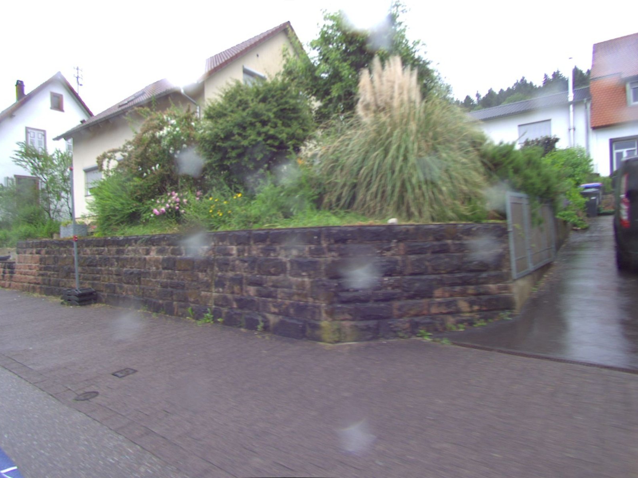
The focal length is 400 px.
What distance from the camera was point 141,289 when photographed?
744 centimetres

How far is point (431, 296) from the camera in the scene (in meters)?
5.35

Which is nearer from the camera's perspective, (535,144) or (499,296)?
(499,296)

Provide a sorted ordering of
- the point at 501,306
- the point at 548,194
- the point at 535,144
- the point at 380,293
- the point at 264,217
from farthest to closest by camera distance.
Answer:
the point at 535,144 > the point at 548,194 > the point at 264,217 > the point at 501,306 > the point at 380,293

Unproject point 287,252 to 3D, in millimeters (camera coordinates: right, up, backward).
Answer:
(-431, -179, -5429)

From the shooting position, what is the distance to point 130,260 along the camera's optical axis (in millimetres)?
7769

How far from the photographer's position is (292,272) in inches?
210

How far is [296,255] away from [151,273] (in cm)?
340

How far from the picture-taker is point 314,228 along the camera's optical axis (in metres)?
5.23

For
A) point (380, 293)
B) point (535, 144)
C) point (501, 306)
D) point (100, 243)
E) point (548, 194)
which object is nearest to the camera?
point (380, 293)

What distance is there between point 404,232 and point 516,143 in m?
3.26

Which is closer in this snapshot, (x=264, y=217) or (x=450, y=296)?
(x=450, y=296)

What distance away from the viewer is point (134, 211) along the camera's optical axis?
9.44 meters

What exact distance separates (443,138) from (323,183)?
214 cm

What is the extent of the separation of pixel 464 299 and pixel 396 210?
160cm

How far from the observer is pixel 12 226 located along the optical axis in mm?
19282

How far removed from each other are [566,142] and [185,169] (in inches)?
1021

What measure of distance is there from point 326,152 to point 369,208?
1293 mm

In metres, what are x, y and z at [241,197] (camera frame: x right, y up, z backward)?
(-1.49, 0.77, -7.54)

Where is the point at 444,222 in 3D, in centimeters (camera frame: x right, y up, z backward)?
(181, 23, -592)

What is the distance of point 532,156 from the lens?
7156mm

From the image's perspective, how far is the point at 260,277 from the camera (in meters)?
5.69
